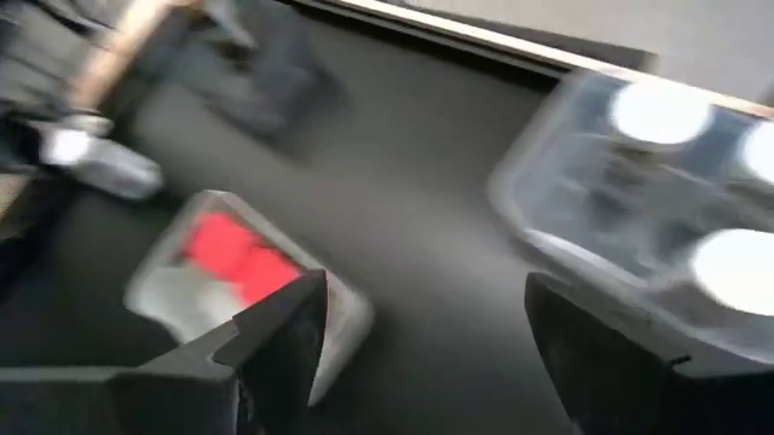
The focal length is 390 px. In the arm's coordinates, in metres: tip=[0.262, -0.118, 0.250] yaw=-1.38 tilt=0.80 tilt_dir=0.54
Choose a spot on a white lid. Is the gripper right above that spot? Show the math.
White lid: at (732, 260)
Spot straight below the gripper: (503, 346)
Offset right in the image ≈ 0.129 m
Offset up in the image ≈ 0.034 m
Image right, in the arm's axes = (cos(yaw), sin(yaw)) = (cos(-1.38), sin(-1.38)) = (0.190, -0.982)
Image up, in the arm's axes = (-sin(yaw), cos(yaw)) = (0.982, 0.190)
Move = offset right × image right + offset up × image up = 0.129 × (0.190, -0.982) + 0.034 × (0.982, 0.190) = (0.058, -0.120) m
Goal = tip + move = (0.262, -0.118) + (0.058, -0.120) = (0.320, -0.238) m
Distance to move = √(0.058² + (-0.120)²) = 0.133 m
Lined up (within 0.02 m)? 0.133 ≥ 0.02, so no
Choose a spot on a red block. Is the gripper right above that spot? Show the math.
Red block: at (221, 242)
Spot straight below the gripper: (503, 346)
Offset right in the image ≈ -0.232 m
Offset up in the image ≈ 0.089 m
Image right, in the arm's axes = (cos(yaw), sin(yaw)) = (cos(-1.38), sin(-1.38)) = (0.190, -0.982)
Image up, in the arm's axes = (-sin(yaw), cos(yaw)) = (0.982, 0.190)
Move = offset right × image right + offset up × image up = -0.232 × (0.190, -0.982) + 0.089 × (0.982, 0.190) = (0.043, 0.245) m
Goal = tip + move = (0.262, -0.118) + (0.043, 0.245) = (0.305, 0.127) m
Distance to move = √(0.043² + 0.245²) = 0.249 m
Lined up (within 0.02 m)? 0.249 ≥ 0.02, so no
